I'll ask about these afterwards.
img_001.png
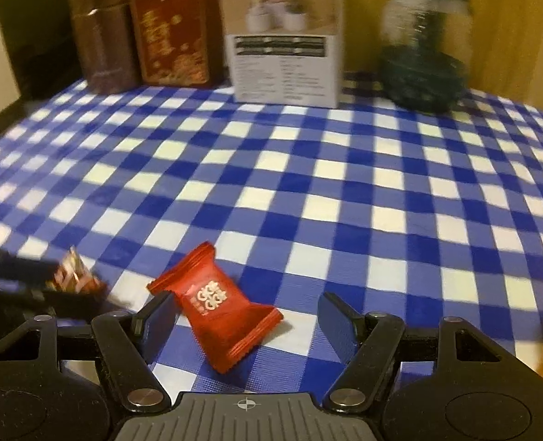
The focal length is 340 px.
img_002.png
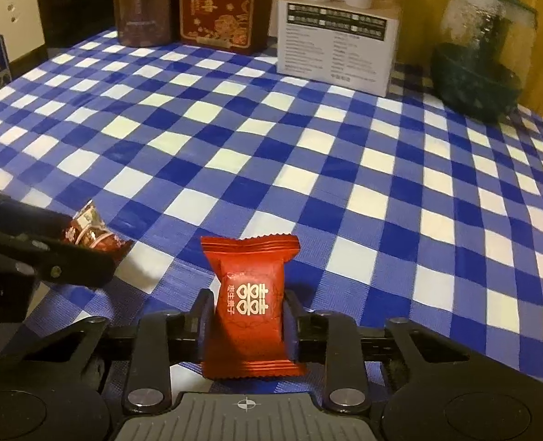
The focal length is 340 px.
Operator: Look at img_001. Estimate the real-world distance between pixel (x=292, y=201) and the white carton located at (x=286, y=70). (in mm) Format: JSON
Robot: {"answer_mm": 189}
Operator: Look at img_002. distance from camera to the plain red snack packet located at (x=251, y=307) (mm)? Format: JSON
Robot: {"answer_mm": 128}
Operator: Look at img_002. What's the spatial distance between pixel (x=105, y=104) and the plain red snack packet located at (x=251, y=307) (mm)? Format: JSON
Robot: {"answer_mm": 278}
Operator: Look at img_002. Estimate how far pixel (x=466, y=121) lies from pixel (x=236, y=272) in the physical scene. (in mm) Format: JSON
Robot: {"answer_mm": 348}
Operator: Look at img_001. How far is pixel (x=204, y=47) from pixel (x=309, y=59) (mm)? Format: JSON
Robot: {"answer_mm": 146}
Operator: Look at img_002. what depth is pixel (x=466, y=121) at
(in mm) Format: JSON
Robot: {"answer_mm": 345}
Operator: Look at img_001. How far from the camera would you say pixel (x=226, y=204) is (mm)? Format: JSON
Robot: {"answer_mm": 276}
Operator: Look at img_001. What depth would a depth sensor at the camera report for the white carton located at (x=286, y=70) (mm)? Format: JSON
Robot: {"answer_mm": 377}
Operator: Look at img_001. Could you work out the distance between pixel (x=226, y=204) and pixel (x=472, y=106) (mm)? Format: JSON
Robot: {"answer_mm": 387}
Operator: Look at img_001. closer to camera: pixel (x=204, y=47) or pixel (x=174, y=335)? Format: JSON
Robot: {"answer": "pixel (x=174, y=335)"}
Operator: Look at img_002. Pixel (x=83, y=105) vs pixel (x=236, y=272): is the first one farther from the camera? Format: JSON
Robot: {"answer": true}
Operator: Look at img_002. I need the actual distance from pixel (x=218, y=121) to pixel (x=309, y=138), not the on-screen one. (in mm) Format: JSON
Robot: {"answer_mm": 82}
